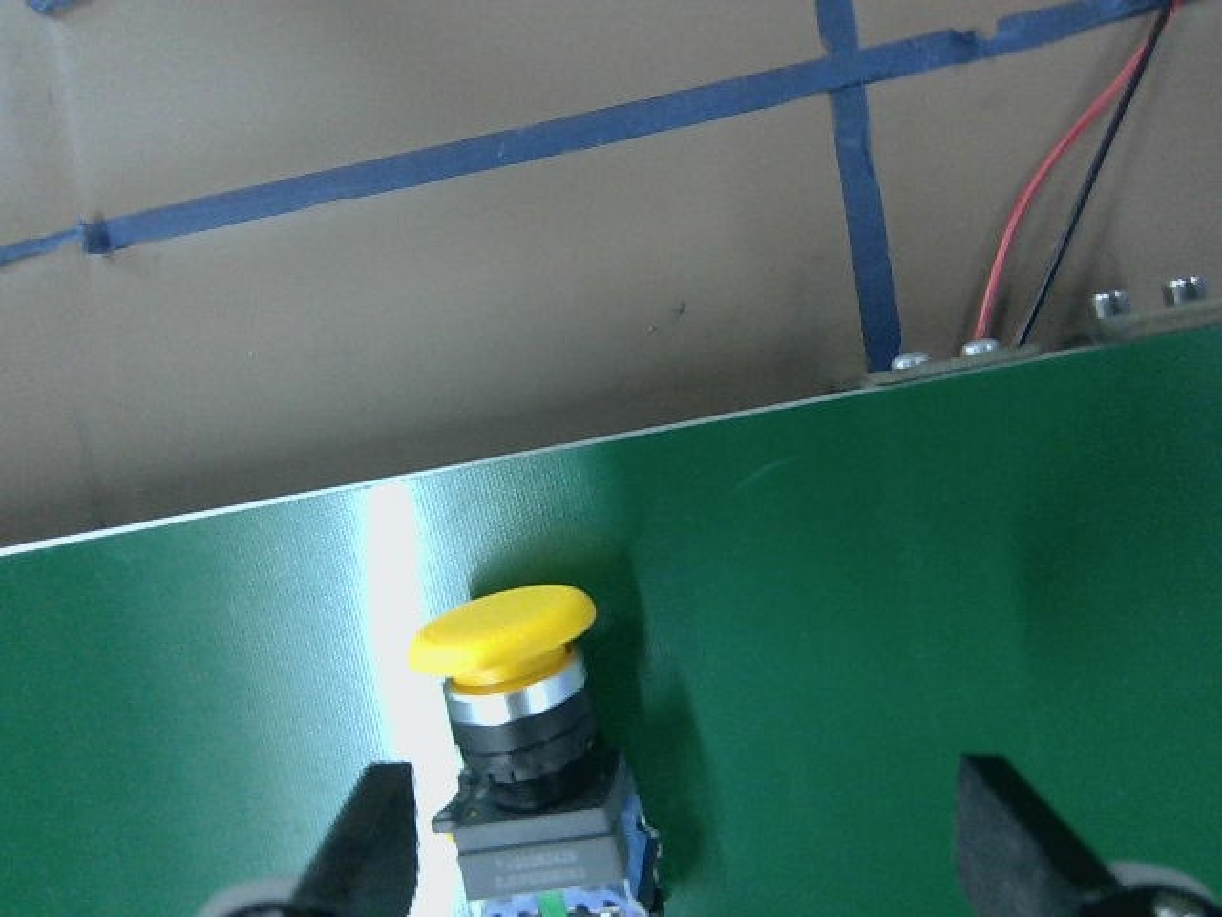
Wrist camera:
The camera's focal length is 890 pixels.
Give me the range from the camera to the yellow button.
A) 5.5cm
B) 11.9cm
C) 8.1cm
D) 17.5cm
D) 17.5cm
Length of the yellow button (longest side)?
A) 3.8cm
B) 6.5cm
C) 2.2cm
A) 3.8cm
